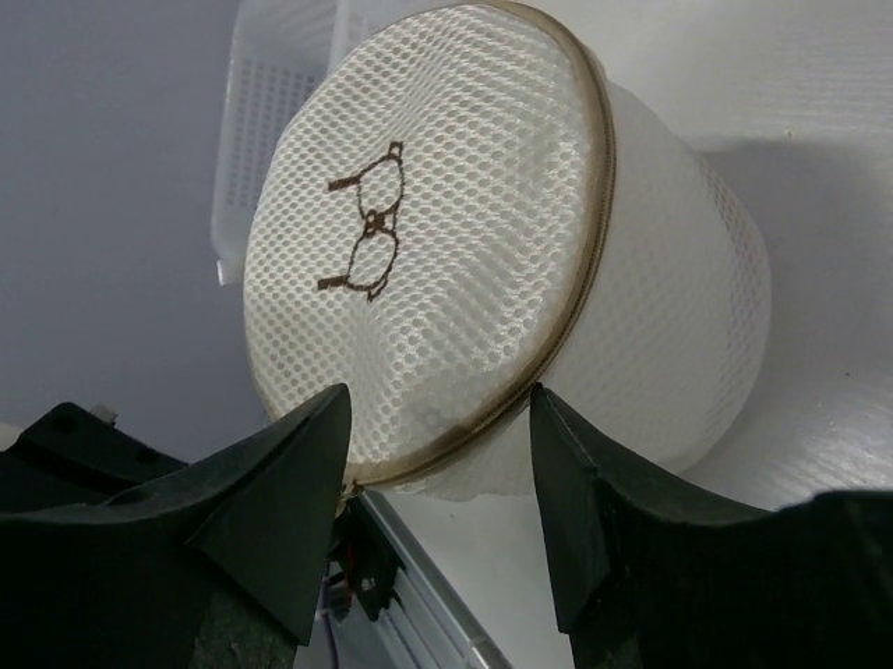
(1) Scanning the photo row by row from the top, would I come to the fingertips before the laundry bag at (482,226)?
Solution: no
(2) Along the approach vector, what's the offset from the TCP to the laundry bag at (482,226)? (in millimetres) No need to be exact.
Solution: 39 mm
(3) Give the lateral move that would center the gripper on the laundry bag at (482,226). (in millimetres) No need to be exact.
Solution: right 12 mm
